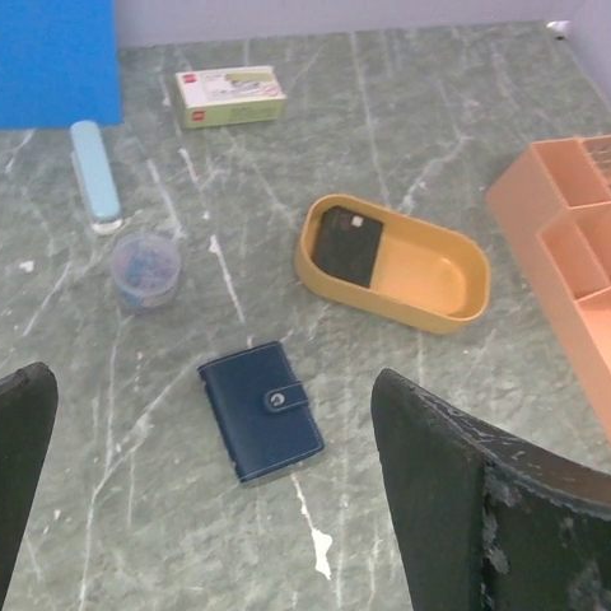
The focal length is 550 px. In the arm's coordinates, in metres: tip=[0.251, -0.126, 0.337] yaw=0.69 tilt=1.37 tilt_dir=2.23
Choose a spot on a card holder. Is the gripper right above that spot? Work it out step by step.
Card holder: pixel (257, 395)
Where the gripper would land: (152, 517)
Error right in the picture ≈ 0.081 m
Error up in the picture ≈ 0.100 m
Picture right, in the arm's axes = (cos(yaw), sin(yaw)) = (cos(0.69), sin(0.69)) = (0.771, 0.637)
Picture up, in the arm's axes = (-sin(yaw), cos(yaw)) = (-0.637, 0.771)
Move = error right · picture right + error up · picture up = 0.081 · (0.771, 0.637) + 0.100 · (-0.637, 0.771) = (-0.001, 0.129) m
Target = tip + move = (0.251, -0.126) + (-0.001, 0.129) = (0.250, 0.003) m
Length of the move = √((-0.001)² + 0.129²) = 0.129 m
Lined up (within 0.02 m)? 0.129 ≥ 0.02, so no
